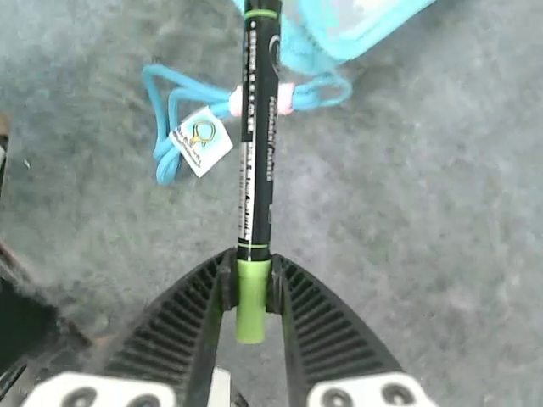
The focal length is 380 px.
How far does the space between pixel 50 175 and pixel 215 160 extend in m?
0.100

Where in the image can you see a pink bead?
(286, 97)

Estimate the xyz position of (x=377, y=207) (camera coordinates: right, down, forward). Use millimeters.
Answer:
(68, 2, 265)

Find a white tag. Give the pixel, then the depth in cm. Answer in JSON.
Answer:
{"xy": [201, 138], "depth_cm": 24.5}

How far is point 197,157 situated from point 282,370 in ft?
0.522

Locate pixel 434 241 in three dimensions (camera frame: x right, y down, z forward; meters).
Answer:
(0.111, 0.027, 0.274)

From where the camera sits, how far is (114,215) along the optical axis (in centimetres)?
24.4

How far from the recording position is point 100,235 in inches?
9.61

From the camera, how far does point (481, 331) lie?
0.939ft

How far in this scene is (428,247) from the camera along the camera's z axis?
273 mm

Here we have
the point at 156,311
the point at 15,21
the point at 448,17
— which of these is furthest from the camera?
the point at 448,17

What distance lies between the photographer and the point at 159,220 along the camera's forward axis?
0.248m

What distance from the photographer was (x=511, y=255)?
28.2cm

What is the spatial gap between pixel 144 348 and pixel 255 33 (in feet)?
0.302

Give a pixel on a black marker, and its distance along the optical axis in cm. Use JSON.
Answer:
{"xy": [255, 153], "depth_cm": 12.1}

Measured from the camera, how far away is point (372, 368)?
83 millimetres

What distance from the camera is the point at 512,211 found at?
10.99 inches

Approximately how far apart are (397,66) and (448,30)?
1.71 inches

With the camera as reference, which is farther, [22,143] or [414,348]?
[414,348]

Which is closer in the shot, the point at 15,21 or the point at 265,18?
the point at 265,18
